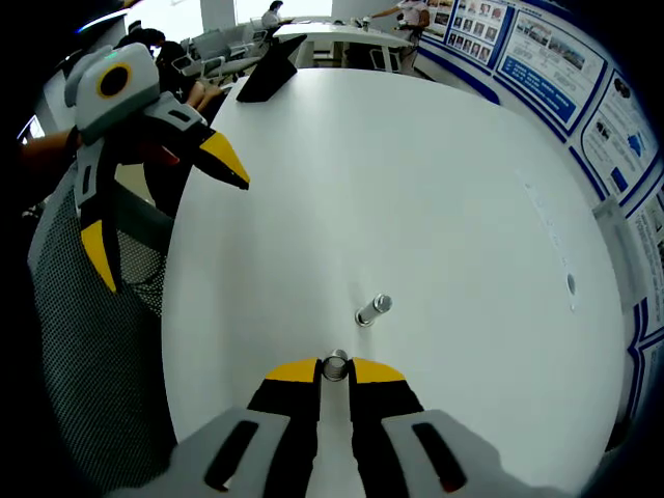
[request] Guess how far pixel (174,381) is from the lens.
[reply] 5.3 inches from the camera.
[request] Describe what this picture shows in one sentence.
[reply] A gripper with yellow-tipped fingers holds a small metallic object over a white table where another small metallic piece stands, with a second similar gripper to the left and people in the background.
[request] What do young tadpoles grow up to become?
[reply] Frogs or toads
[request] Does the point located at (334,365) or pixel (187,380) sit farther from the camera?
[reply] Pixel (187,380) is the more distant one.
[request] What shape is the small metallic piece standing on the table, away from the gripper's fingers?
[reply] It is roughly cylindrical.
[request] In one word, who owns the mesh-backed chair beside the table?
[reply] Unknown
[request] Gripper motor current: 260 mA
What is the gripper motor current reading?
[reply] 260 mA
